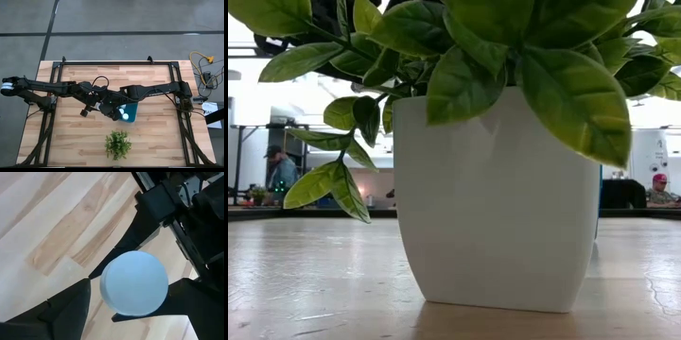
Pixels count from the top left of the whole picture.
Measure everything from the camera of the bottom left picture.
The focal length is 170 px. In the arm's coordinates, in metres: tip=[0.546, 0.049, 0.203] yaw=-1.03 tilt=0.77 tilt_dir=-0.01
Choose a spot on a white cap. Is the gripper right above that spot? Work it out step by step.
White cap: at (134, 283)
Spot straight below the gripper: (140, 286)
Offset right in the picture ≈ -0.010 m
Offset up in the picture ≈ 0.000 m
Picture right, in the arm's axes = (cos(yaw), sin(yaw)) = (cos(-1.03), sin(-1.03)) = (0.515, -0.857)
Picture up, in the arm's axes = (-sin(yaw), cos(yaw)) = (0.857, 0.515)
Move = offset right * picture right + offset up * picture up = -0.010 * (0.515, -0.857) + 0.000 * (0.857, 0.515) = (-0.005, 0.009) m
New position = tip + move = (0.546, 0.049) + (-0.005, 0.009) = (0.541, 0.058) m
Length of the move = sqrt((-0.005)^2 + 0.009^2) = 0.010 m
Lined up (within 0.02 m)? 0.010 < 0.02, so yes
